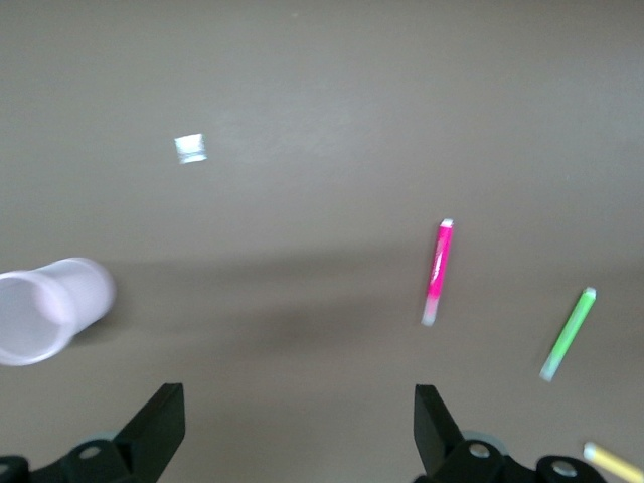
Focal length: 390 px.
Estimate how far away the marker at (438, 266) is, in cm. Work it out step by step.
Real span ≈ 13.9 cm
Opposite edges: (428, 325), (447, 219)
Span in the image = sqrt((447 - 428)^2 + (325 - 219)^2) = 108 px
Depth = focal length * real span / span in the image = 390 * 13.9 / 108 = 50.2 cm
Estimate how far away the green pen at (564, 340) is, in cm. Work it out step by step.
Real span ≈ 14.0 cm
Opposite edges: (543, 379), (593, 288)
Span in the image = sqrt((593 - 543)^2 + (379 - 288)^2) = 104 px
Depth = focal length * real span / span in the image = 390 * 14.0 / 104 = 52.5 cm
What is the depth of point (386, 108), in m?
0.46
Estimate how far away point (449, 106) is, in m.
0.46
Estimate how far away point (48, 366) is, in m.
0.47
